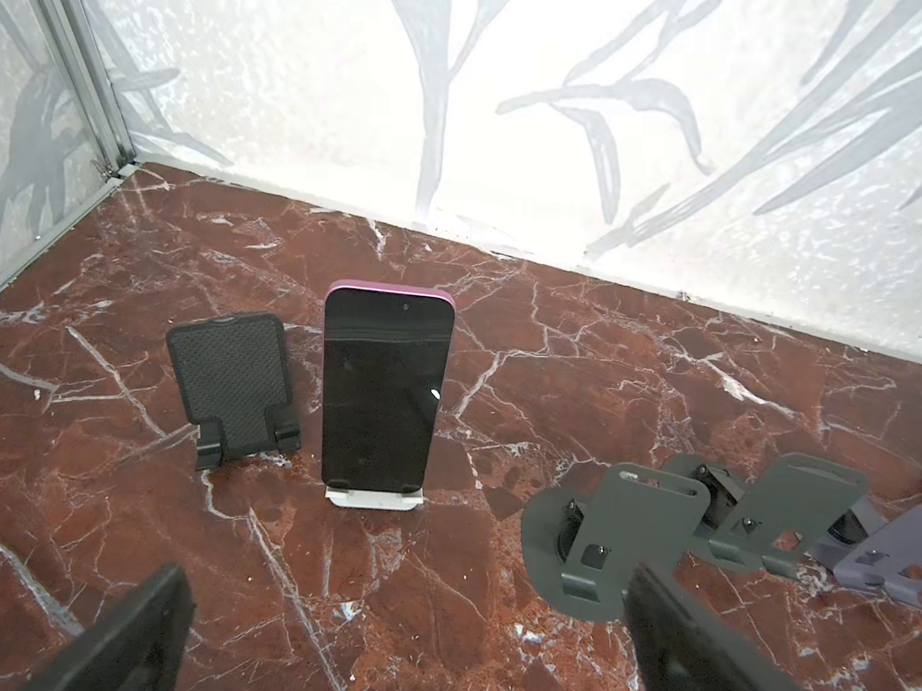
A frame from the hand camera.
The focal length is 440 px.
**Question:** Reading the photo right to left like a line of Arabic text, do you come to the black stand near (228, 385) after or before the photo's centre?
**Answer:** after

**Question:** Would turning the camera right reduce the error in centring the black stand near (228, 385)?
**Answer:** no

